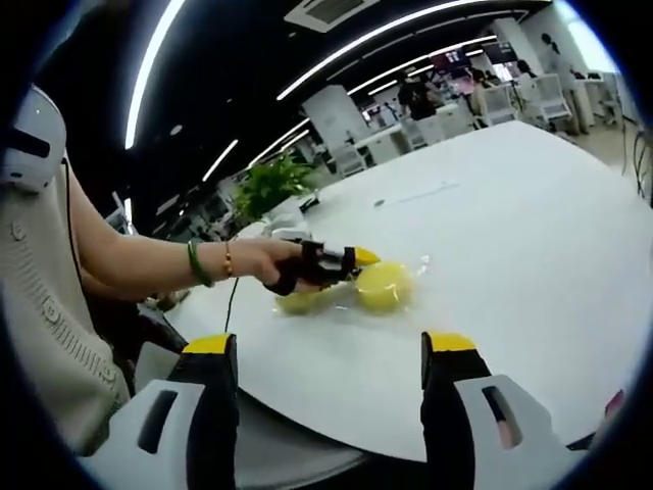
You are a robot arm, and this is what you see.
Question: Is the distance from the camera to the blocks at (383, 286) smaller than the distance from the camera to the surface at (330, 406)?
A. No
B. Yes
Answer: A.

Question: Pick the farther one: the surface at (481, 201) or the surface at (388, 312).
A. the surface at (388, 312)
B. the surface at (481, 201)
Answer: B.

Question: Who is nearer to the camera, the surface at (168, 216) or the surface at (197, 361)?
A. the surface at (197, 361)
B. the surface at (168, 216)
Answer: A.

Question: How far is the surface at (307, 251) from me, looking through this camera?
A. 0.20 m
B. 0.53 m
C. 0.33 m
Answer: C.

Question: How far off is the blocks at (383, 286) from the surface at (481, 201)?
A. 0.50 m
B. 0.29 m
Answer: B.

